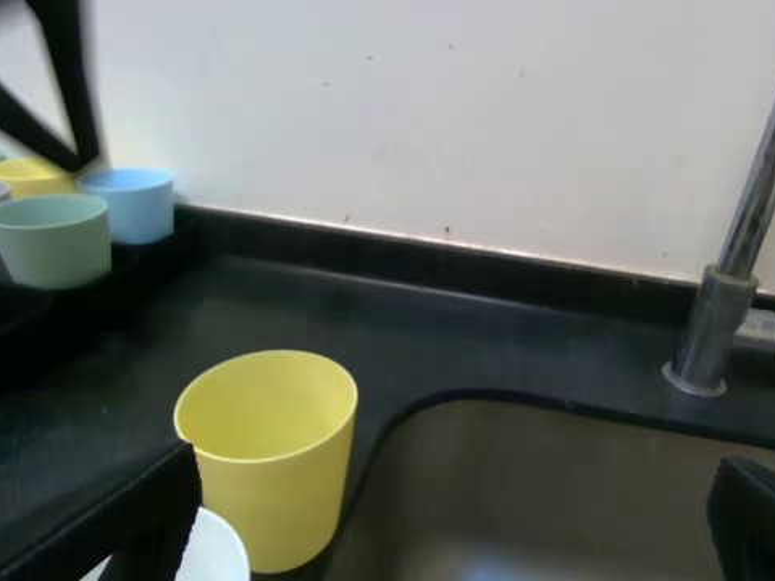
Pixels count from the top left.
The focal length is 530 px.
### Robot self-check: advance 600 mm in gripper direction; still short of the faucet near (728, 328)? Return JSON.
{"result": false}

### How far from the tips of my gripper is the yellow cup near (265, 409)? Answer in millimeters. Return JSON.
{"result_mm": 190}

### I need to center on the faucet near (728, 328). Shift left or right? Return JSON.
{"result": "right"}

